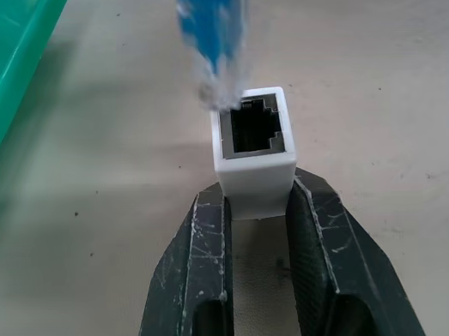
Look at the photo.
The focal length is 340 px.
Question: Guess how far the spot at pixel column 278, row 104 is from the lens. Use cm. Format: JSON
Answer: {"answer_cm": 8.1}

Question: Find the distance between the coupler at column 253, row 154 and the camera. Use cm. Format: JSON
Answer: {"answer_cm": 7.6}

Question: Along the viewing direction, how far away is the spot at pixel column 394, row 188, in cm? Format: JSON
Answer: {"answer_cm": 10.4}

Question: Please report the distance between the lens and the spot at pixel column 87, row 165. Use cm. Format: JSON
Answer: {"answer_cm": 11.9}

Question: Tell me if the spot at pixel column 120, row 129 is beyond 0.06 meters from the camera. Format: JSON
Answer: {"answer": true}

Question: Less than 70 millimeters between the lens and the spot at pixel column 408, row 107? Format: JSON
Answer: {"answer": false}

